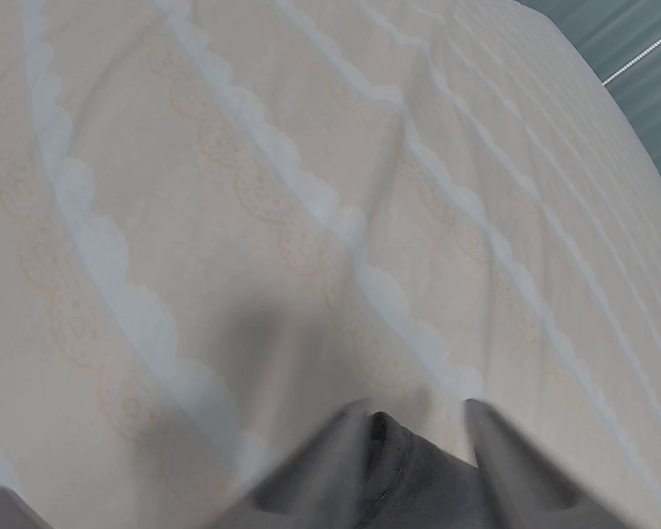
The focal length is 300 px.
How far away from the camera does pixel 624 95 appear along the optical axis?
2.457ft

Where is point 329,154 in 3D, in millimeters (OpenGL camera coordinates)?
(-2, 50, -135)

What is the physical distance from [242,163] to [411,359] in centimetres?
10.4

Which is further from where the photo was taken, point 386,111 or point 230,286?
point 386,111

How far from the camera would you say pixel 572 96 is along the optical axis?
0.352m

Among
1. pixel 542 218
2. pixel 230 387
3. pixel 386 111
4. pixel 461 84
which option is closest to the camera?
pixel 230 387

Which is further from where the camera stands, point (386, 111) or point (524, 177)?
point (524, 177)

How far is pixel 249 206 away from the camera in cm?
11.5

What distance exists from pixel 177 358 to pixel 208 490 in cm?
4.1

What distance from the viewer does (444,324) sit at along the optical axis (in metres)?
0.124

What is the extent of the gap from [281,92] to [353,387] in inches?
5.42

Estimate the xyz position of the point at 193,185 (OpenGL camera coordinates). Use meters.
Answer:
(-0.052, 0.028, -0.110)

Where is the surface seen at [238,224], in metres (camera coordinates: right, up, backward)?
(-0.034, 0.014, -0.111)

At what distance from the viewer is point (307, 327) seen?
0.349 ft

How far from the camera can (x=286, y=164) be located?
0.415 feet

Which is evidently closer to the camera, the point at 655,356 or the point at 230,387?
the point at 230,387

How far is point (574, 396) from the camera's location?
5.38 inches

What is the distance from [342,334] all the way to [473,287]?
0.235 feet

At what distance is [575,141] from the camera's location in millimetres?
267

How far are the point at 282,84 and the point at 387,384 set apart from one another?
149mm

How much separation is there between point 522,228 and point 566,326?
7.2 centimetres

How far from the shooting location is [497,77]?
0.241m

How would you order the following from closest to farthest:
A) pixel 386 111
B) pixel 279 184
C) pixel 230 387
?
pixel 230 387 → pixel 279 184 → pixel 386 111
